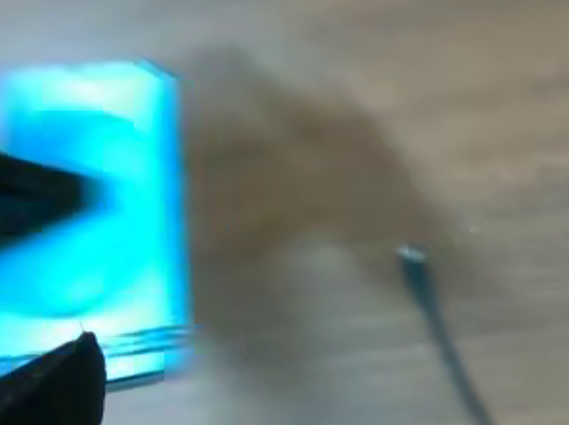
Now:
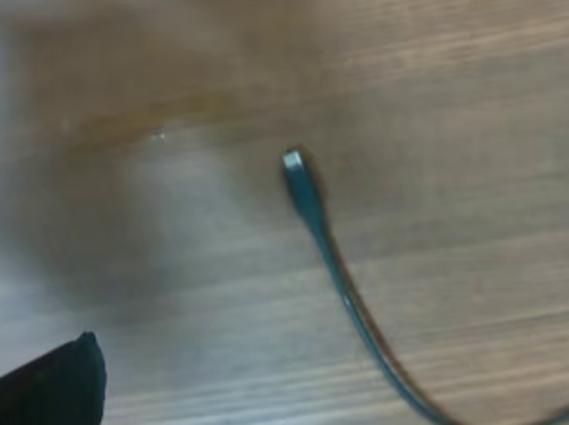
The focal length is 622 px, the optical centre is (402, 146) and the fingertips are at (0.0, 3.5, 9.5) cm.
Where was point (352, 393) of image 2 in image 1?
out of view
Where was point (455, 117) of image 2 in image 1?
[541, 220]
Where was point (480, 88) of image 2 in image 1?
[561, 197]
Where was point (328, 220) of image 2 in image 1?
[438, 304]
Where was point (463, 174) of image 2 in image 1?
[548, 267]
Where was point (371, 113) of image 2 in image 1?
[473, 217]
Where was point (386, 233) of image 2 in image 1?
[487, 315]
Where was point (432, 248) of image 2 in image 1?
[525, 329]
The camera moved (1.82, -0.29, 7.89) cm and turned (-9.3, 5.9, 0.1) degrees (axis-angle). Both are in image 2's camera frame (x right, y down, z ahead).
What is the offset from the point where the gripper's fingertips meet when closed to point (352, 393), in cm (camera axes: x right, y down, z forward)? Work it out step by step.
Match in image 1: out of view, so can't triangulate
Estimated depth ≈ 29.3 cm
Right of the camera = (x - centre x) × depth / focal length = (352 - 402) × 29.3 / 622 = -2.4 cm
Down from the camera = (y - centre y) × depth / focal length = (393 - 146) × 29.3 / 622 = 11.6 cm
From the fingertips = (right, down, depth) - fingertips = (-2.4, 11.6, 29.3) - (0.0, 3.5, 9.5) = (-2.4, 8.1, 19.8) cm
If I closed now, would that point be between the fingertips? no
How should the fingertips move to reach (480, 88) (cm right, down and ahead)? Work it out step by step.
Match in image 1: (561, 197)
Lens distortion: small
Corrected for the turn = (561, 197) rotated by (9.3, -5.9, -0.1) degrees = (494, 96)
Disparity in x = 494 - 480 = 14 px
Pixels from centre = 494 - 402 = 92 px
Depth = (focal length × move right - pixels from centre × move ahead) / disparity = (622 × 1.82 - 92 × 7.89) / 14 = (1132.04 - 725.88) / 14 = 406.16 / 14 = 29.0 cm
Right of the camera = (x - centre x) × depth / focal length = (480 - 402) × 29.0 / 622 = 3.6 cm
Down from the camera = (y - centre y) × depth / focal length = (88 - 146) × 29.0 / 622 = -2.7 cm
From the fingertips = (right, down, depth) - fingertips = (3.6, -2.7, 29.0) - (0.0, 3.5, 9.5) = (3.6, -6.2, 19.5) cm
If I closed now, would that point be between the fingertips? no
